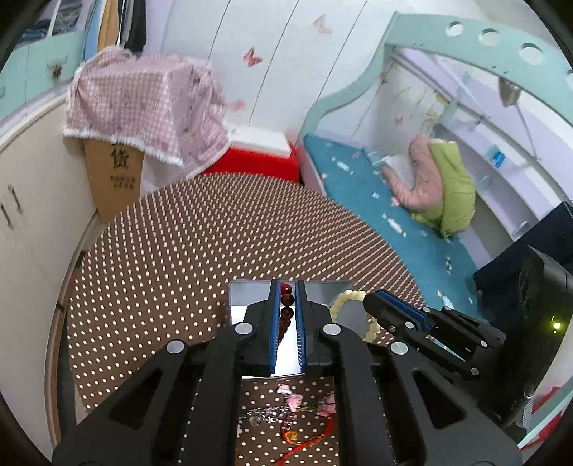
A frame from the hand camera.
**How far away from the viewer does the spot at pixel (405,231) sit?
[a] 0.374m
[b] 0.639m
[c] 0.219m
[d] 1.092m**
[d]

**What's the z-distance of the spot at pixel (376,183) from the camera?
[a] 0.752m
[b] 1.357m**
[b]

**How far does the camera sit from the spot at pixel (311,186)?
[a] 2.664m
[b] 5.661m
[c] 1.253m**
[c]

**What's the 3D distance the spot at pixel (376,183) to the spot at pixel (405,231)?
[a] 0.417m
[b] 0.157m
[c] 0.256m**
[a]

